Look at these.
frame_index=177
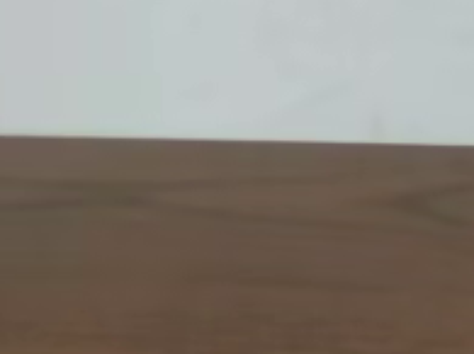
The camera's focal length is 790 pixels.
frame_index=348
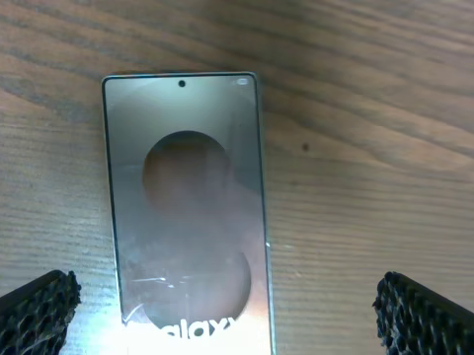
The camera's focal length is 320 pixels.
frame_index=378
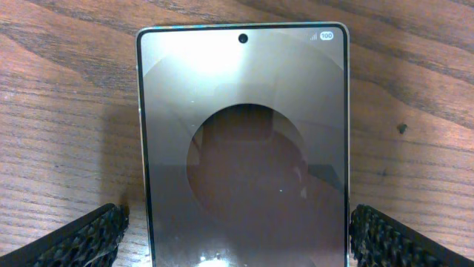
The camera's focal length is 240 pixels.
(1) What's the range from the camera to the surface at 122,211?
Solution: approx. 95 millimetres
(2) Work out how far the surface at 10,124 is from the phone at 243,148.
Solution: approx. 88 millimetres
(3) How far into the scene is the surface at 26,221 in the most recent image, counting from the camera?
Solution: approx. 93 millimetres
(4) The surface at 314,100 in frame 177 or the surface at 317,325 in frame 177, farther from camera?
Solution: the surface at 314,100 in frame 177
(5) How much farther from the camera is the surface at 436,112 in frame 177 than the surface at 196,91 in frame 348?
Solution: 425 millimetres
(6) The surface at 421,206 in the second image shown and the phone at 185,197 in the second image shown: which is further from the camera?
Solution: the surface at 421,206 in the second image shown
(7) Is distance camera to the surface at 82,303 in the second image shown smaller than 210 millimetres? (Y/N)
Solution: Y
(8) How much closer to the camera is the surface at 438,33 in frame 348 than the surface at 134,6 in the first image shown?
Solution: 417 millimetres
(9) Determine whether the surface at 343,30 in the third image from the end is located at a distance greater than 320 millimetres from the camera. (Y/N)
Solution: Y
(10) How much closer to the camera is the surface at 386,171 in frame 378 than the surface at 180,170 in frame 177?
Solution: 492 millimetres
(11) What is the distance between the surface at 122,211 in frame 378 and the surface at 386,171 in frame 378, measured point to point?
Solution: approx. 109 millimetres
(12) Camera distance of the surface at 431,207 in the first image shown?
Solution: approx. 504 millimetres
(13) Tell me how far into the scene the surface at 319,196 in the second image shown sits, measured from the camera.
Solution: approx. 182 millimetres
